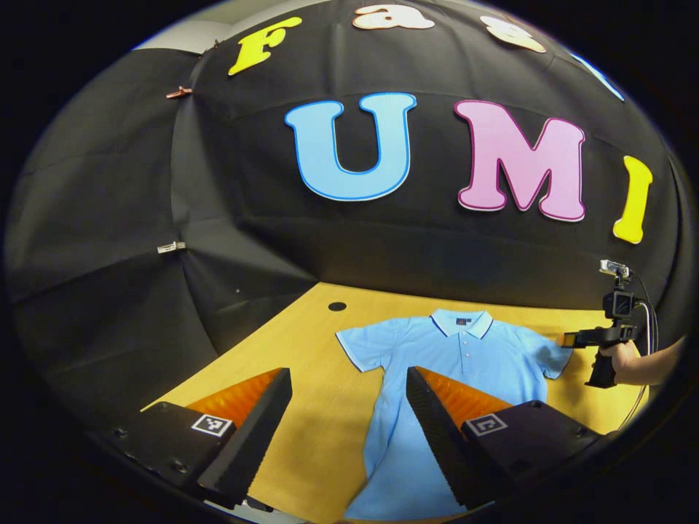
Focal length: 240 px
- Depth reading at the surface at (420, 204)?
- 518 millimeters
- Depth reading at the wooden table at (321, 422)?
- 279 millimeters
- Depth reading at the light blue polo shirt at (467, 356)?
- 399 millimeters
- Depth reading at the surface at (481, 351)?
- 403 millimeters
- Depth reading at the surface at (245, 137)?
- 568 millimeters
